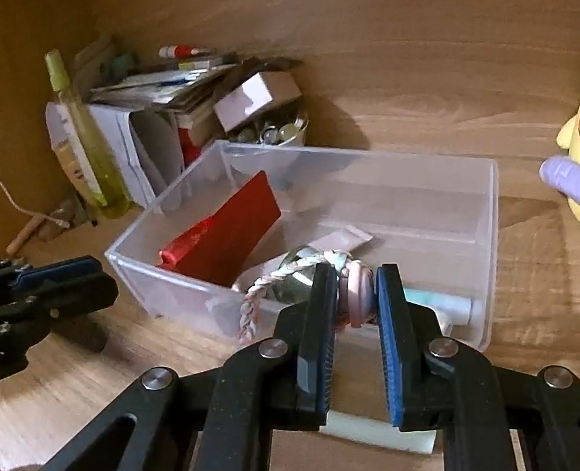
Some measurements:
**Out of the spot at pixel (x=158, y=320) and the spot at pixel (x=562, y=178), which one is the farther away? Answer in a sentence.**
Looking at the spot at pixel (x=158, y=320) and the spot at pixel (x=562, y=178), the one further back is the spot at pixel (x=158, y=320).

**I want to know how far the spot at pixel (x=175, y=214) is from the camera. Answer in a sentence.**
Relative to the camera, the spot at pixel (x=175, y=214) sits at a depth of 31.4 cm.

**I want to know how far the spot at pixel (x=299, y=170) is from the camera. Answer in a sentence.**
The distance from the camera to the spot at pixel (x=299, y=170) comes out to 33.1 cm.

